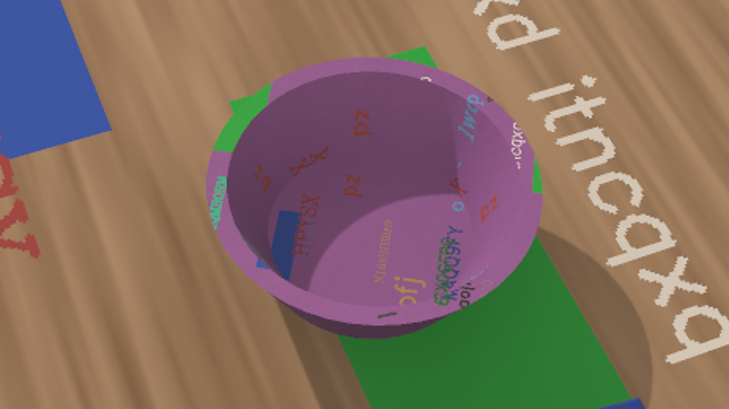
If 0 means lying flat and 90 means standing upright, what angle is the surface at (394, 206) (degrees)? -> 0
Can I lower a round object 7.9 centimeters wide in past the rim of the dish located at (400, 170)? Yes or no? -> no
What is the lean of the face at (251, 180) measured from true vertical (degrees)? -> 25
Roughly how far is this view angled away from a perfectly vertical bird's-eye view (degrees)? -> 36
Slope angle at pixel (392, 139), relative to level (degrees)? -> 65
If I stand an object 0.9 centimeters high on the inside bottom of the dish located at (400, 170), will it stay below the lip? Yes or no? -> yes
